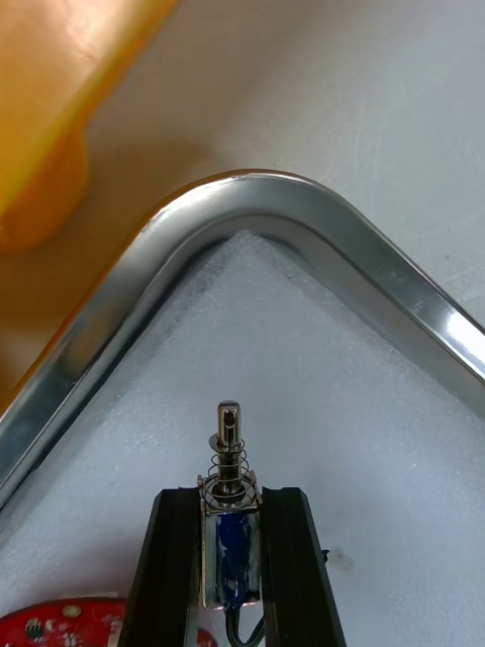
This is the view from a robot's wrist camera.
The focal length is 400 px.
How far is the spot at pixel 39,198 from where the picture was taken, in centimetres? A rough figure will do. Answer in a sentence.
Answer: The camera sees the spot at pixel 39,198 at a depth of 11 cm.
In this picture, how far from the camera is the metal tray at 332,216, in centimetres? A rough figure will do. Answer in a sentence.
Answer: The camera is separated from the metal tray at 332,216 by 10 cm.
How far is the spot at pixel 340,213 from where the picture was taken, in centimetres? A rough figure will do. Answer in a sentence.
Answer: The depth of the spot at pixel 340,213 is 10 cm.
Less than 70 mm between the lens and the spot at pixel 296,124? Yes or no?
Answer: No
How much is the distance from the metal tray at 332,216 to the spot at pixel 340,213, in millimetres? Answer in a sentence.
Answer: Measured in 3D, the distance from the metal tray at 332,216 to the spot at pixel 340,213 is 2 mm.
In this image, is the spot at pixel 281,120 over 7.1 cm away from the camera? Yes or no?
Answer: Yes
